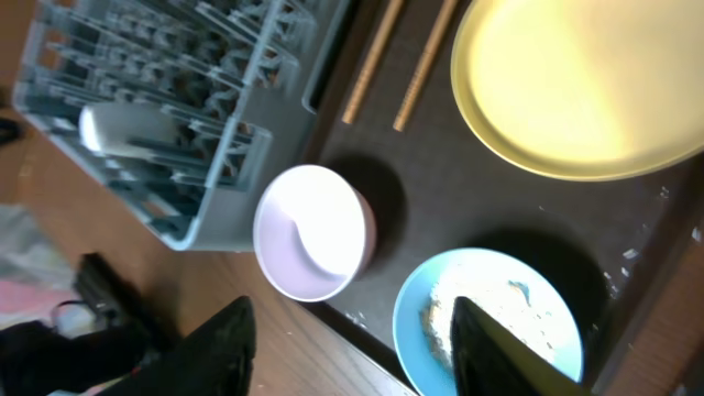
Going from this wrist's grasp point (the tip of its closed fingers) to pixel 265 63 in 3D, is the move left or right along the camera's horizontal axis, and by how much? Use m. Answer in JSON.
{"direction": "left", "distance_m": 0.070}

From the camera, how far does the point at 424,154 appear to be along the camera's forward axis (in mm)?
315

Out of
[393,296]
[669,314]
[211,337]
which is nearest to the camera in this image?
[211,337]

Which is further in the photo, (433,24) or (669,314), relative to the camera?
(433,24)

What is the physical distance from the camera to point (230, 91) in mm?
432

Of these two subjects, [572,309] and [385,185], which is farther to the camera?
[385,185]

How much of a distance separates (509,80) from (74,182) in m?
0.722

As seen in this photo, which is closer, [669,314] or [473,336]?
[473,336]

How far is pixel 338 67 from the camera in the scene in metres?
0.356

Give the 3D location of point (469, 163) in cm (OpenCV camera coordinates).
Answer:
(10.0, -2.7, 29.5)

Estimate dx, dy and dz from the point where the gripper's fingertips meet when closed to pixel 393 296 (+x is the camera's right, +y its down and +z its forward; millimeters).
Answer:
(40, 55, 225)

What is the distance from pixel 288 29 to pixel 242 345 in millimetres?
292

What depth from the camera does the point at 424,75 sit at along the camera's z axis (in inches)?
12.51

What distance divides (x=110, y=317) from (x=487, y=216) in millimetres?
519

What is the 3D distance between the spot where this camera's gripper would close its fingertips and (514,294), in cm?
21.6

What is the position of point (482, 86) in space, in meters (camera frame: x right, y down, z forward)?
(0.110, -0.091, 0.292)

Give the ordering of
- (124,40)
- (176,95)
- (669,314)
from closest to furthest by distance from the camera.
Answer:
(669,314) < (176,95) < (124,40)

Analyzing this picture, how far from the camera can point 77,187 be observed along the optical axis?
24.82 inches

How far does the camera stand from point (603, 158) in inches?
9.73

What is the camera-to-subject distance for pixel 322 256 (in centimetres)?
35.7

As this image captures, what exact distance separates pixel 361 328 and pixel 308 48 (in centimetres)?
26.3

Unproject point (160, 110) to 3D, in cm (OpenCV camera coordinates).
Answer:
(-24.0, -10.9, 45.2)

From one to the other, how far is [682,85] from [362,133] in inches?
9.26

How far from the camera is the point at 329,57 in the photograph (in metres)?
0.349

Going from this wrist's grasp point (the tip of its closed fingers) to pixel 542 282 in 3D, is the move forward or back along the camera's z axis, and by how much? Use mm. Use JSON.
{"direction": "forward", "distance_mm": 143}

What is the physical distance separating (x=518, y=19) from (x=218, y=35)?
35.3 centimetres

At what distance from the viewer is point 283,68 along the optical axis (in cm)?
32.2
